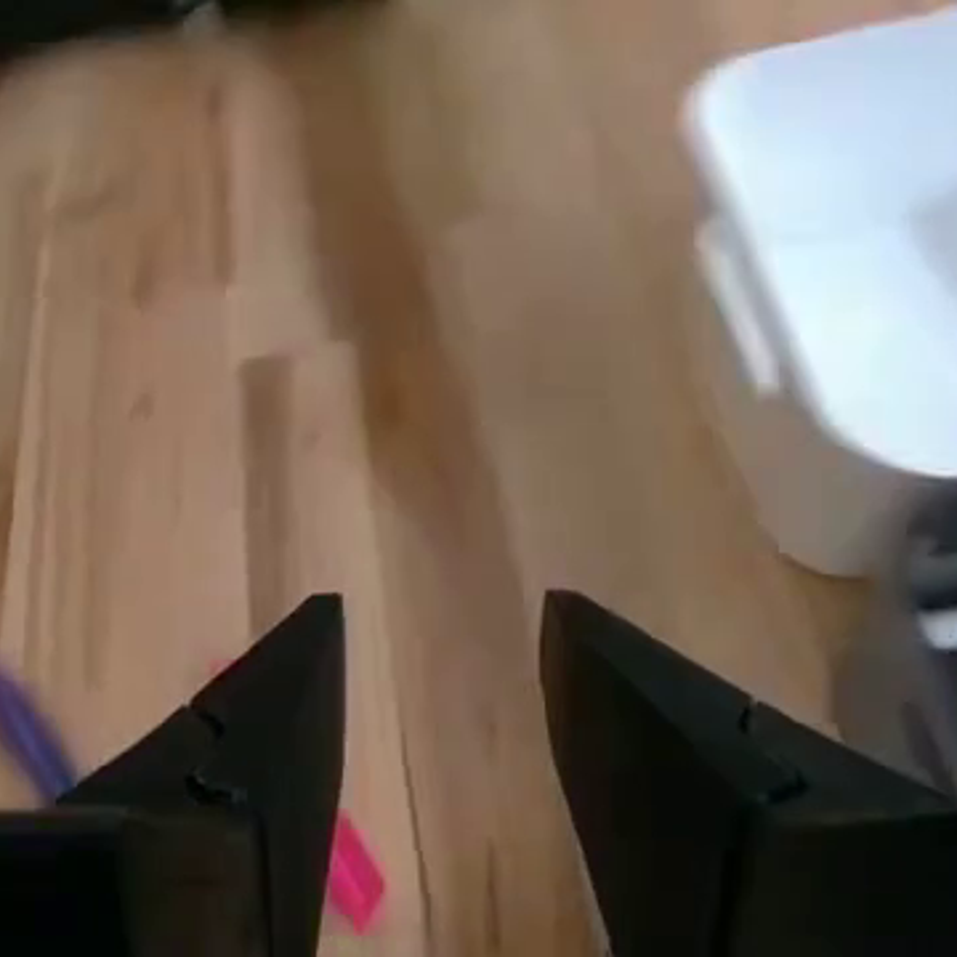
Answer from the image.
<question>Distance the end effector must still advance to draw even with the pink marker located at [352, 870] (inches)?</question>
<answer>3.5</answer>
<question>Gripper-to-pink marker located at [352, 870] alignment offset, please. (in inches) Use signs: + is right and up.</question>
<answer>[-0.6, -5.1]</answer>
